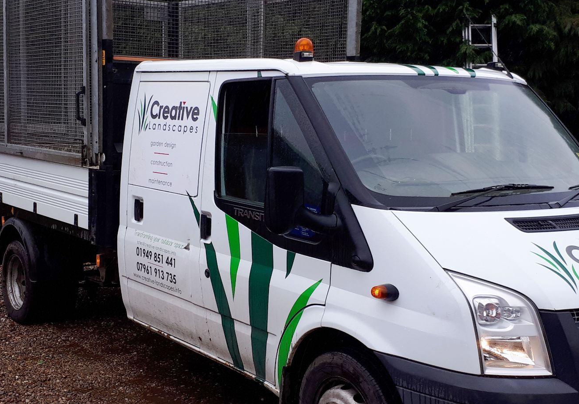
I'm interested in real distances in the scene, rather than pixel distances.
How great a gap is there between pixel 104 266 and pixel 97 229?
0.43m

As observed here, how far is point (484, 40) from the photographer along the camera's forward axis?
34.5 feet

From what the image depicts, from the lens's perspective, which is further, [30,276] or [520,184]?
[30,276]

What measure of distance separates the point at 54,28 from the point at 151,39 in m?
1.08

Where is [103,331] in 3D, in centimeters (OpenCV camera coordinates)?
(-159, 111, 697)

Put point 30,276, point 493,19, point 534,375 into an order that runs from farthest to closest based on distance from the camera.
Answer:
1. point 493,19
2. point 30,276
3. point 534,375

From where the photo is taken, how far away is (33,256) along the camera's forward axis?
6718 mm

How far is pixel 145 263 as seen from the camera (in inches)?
206

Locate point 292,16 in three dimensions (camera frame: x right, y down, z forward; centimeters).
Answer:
(3, -168, 733)

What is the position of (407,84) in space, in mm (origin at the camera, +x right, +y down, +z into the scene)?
(637, -631, 4327)

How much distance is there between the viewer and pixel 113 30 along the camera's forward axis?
21.0 ft

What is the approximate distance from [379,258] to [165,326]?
6.85 ft

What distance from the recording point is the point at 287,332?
4.07m

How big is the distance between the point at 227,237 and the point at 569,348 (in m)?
2.00

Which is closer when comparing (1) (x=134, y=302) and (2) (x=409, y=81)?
(2) (x=409, y=81)

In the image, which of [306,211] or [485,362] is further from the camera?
[306,211]

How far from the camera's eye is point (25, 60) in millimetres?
6678

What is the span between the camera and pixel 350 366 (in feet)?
12.0

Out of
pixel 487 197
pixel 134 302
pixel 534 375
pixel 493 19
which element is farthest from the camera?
pixel 493 19

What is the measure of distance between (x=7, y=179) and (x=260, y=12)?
2645 millimetres

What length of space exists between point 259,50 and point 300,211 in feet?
12.2

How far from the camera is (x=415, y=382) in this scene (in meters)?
3.35

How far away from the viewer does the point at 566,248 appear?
11.3 feet
